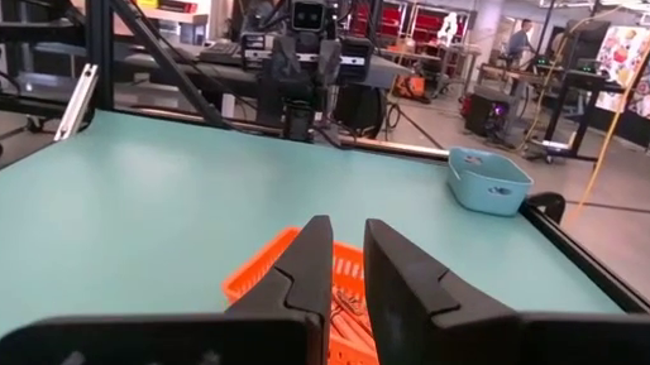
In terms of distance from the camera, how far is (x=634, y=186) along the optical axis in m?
3.258

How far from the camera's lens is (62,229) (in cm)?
38.0

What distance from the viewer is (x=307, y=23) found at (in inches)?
22.15

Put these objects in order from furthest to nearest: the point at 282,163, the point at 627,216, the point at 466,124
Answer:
the point at 466,124
the point at 627,216
the point at 282,163

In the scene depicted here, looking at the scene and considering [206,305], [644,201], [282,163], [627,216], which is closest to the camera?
[206,305]

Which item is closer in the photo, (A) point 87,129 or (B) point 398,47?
(A) point 87,129

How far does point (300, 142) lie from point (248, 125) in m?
0.103

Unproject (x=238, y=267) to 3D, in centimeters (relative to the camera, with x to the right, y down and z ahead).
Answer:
(-7.9, 7.6, 37.4)

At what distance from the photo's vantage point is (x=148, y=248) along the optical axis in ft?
1.233

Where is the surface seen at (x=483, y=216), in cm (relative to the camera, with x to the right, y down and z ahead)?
(21.3, 4.6, 57.0)

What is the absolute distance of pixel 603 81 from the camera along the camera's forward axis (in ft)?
11.113

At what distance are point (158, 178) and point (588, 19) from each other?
4.157 meters

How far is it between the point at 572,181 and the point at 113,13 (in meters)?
3.168

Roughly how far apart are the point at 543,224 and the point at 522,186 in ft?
0.182

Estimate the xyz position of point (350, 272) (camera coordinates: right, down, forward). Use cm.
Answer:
(2.1, 7.6, 35.5)

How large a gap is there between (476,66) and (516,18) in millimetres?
589

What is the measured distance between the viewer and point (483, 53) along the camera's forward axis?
4.217 metres

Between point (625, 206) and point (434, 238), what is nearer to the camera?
point (434, 238)

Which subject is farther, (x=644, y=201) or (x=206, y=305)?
(x=644, y=201)

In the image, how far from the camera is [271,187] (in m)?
0.547

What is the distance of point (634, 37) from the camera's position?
3.374m

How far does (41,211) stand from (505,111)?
12.469 ft

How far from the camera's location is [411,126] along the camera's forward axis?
350.1cm
